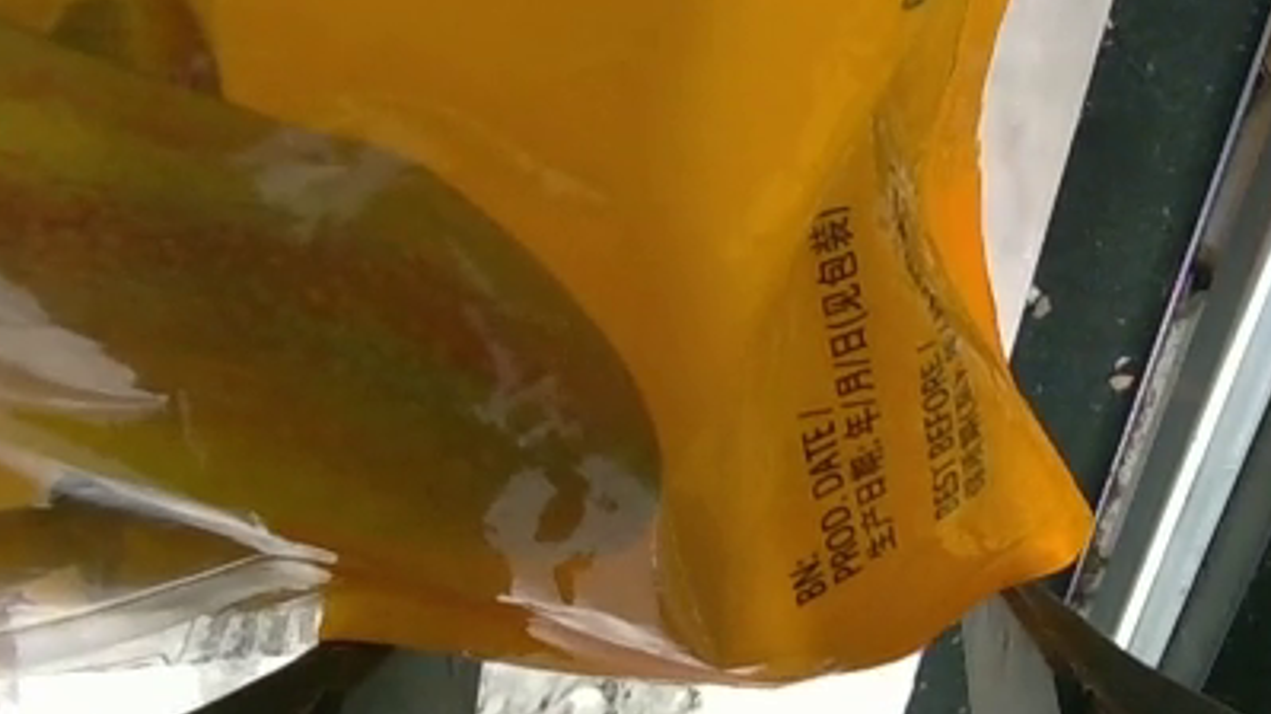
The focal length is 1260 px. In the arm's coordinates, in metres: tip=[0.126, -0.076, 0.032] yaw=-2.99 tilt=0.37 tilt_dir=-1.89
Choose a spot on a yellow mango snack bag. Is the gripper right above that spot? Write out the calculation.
Yellow mango snack bag: pixel (543, 310)
Spot straight below the gripper: (695, 479)
Gap right in the picture ≈ -0.016 m
Gap up in the picture ≈ 0.052 m
Picture right, in the arm's axes = (cos(yaw), sin(yaw)) = (cos(-2.99), sin(-2.99)) = (-0.989, -0.151)
Picture up, in the arm's axes = (-sin(yaw), cos(yaw)) = (0.151, -0.989)
Move = gap right × picture right + gap up × picture up = -0.016 × (-0.989, -0.151) + 0.052 × (0.151, -0.989) = (0.024, -0.049) m
New position = tip + move = (0.126, -0.076) + (0.024, -0.049) = (0.150, -0.125) m
Distance to move = √(0.024² + (-0.049)²) = 0.055 m
Lined up (within 0.02 m)? 0.055 ≥ 0.02, so no
